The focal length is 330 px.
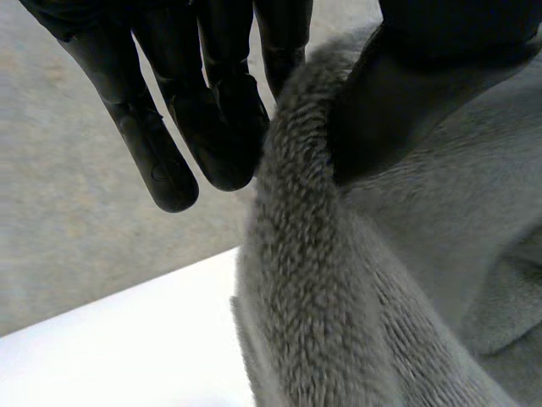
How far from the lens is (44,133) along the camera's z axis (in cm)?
56.4

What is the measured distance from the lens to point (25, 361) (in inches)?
19.35

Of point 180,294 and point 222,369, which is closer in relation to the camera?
point 222,369

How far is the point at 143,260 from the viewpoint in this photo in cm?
66.9

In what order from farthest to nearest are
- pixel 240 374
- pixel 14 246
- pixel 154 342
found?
pixel 14 246 → pixel 154 342 → pixel 240 374

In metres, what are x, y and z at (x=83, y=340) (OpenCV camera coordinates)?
(-0.296, 0.210, 0.517)

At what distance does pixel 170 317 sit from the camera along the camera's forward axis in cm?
53.4

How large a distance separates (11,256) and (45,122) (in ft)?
0.784

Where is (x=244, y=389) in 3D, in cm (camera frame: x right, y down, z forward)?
(-3.1, 20.7, 37.4)

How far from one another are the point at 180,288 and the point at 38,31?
1.620ft

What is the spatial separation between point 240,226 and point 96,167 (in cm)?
31.5

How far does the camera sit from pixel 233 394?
0.370m

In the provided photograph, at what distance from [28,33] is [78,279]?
0.427m

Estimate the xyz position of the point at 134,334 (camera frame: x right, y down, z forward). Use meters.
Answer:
(-0.212, 0.197, 0.509)

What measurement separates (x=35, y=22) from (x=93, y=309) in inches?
19.58

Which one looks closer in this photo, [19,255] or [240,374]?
[240,374]

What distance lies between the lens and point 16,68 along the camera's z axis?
0.533 meters

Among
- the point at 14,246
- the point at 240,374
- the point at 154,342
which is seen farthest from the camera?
the point at 14,246

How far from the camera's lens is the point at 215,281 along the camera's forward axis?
61.9 centimetres

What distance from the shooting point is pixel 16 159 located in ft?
1.812

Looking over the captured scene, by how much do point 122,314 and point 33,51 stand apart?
18.17 inches

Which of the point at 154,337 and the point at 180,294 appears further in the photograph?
the point at 180,294

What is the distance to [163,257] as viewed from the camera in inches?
27.01
